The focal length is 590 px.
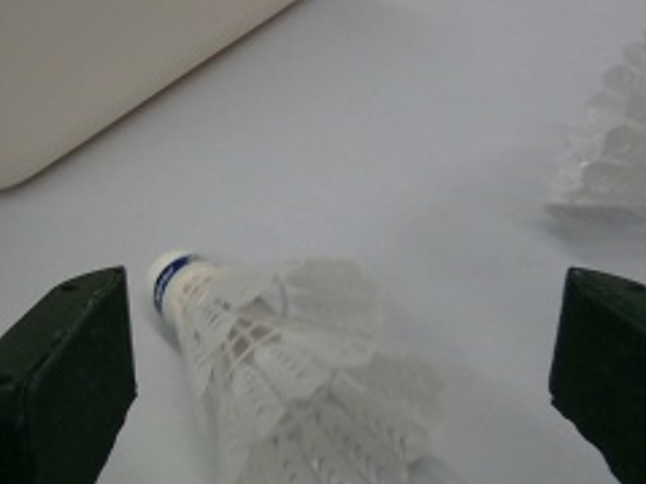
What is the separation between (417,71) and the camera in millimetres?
284

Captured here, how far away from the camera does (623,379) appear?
85 mm

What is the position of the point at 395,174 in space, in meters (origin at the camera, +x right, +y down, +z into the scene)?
(0.029, -0.027, 0.243)

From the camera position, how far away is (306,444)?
0.573ft

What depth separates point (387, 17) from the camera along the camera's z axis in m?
0.32

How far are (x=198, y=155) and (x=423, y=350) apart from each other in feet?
0.45

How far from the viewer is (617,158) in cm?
18.5

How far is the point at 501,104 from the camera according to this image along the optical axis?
0.862 feet

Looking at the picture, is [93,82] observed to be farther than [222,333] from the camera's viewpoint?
Yes

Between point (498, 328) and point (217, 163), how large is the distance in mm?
139

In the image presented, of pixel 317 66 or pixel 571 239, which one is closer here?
pixel 571 239

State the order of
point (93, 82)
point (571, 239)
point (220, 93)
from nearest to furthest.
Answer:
point (571, 239) < point (93, 82) < point (220, 93)

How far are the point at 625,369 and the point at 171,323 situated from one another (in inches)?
5.57

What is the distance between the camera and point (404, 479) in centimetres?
16.5

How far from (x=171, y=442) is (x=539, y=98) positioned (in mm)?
205

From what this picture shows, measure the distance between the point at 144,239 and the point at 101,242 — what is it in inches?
0.74

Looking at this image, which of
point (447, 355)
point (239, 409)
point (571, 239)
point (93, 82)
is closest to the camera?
point (239, 409)

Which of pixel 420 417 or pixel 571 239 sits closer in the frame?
pixel 420 417

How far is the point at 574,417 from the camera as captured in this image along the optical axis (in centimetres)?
9.7

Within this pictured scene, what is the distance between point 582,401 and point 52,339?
0.08 metres

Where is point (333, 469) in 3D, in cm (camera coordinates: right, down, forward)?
(0.3, 6.6, 16.9)

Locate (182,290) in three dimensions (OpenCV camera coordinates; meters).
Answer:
(-0.045, 0.016, 0.186)

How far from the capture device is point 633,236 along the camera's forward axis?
20.9 cm
